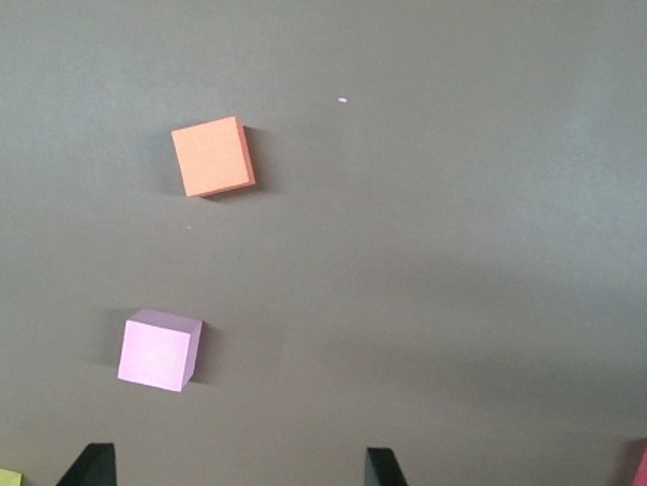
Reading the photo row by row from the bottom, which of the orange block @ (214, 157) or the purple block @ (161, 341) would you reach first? the purple block
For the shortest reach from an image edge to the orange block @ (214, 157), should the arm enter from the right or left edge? left
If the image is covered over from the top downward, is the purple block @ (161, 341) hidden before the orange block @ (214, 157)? no
